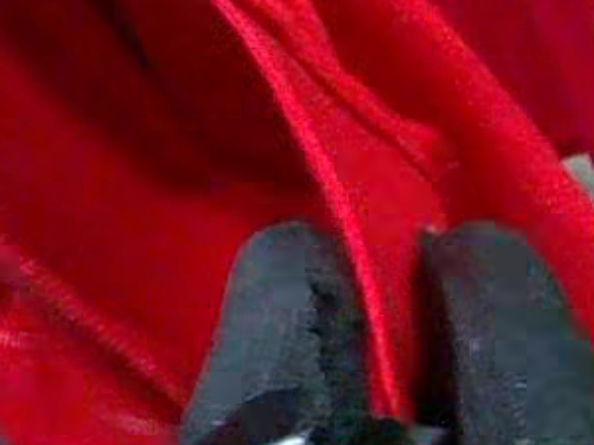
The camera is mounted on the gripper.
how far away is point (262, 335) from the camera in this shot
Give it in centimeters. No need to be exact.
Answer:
7 cm
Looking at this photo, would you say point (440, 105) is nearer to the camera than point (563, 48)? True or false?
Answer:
True
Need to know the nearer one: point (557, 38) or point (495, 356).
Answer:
Point (495, 356)
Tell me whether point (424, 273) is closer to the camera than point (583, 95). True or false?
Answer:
True
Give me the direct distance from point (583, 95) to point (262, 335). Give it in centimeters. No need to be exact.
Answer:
92 cm
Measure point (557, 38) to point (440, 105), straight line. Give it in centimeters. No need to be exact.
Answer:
83 cm
